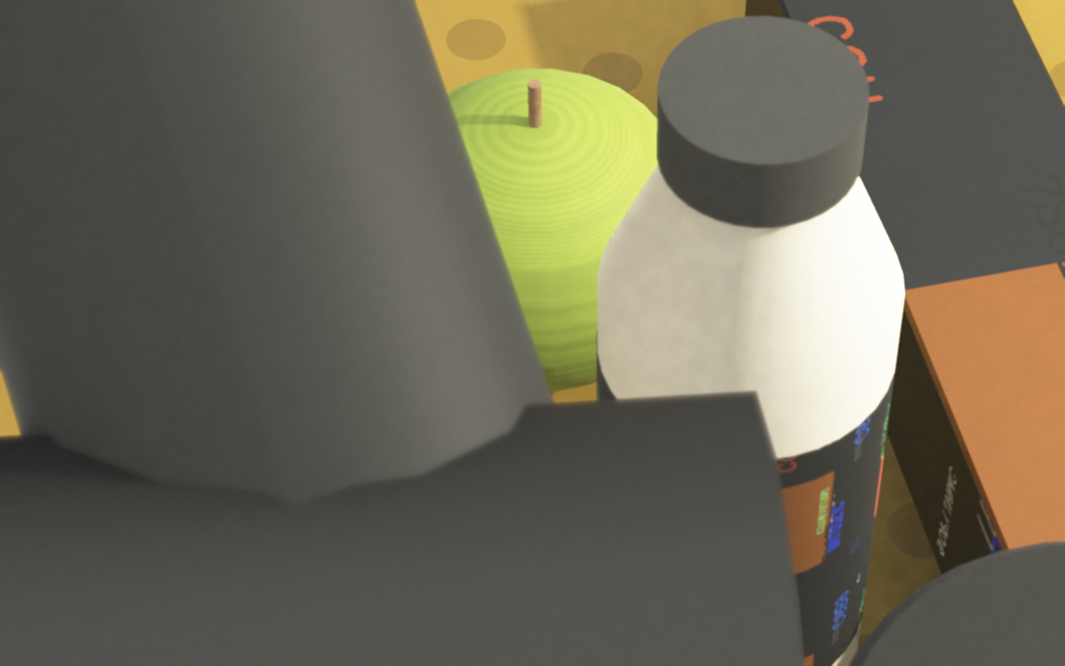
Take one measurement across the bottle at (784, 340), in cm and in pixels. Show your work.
True size ≈ 4.6 cm
Edge pixels: (597, 315), (896, 355)
Apparent size = √((896 - 597)² + (355 - 315)²) = 302 px
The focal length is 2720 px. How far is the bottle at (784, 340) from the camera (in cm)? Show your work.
Distance = focal length · true size / apparent size = 2720 · 4.6 / 302 = 41.4 cm
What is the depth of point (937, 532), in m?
0.50
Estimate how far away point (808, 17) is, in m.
0.54
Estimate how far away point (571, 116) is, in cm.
49.8
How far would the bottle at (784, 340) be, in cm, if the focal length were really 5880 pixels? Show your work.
Distance = focal length · true size / apparent size = 5880 · 4.6 / 302 = 89.6 cm
